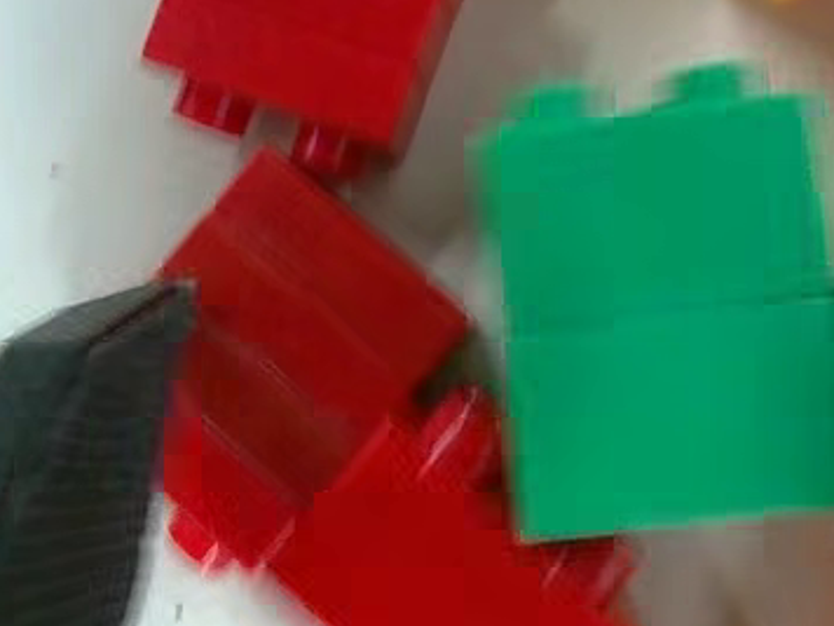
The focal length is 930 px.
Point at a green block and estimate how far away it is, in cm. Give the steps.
Pixel: (673, 305)
Endpoints: (648, 104), (695, 521)
Span in pixels = √((695 - 648)² + (521 - 104)²) = 420 px
Physical span ≈ 3.9 cm
Distance = focal length × physical span / span in pixels = 930 × 3.9 / 420 = 8.6 cm
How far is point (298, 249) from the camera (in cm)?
10.0
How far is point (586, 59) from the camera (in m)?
0.111
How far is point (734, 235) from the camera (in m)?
0.086
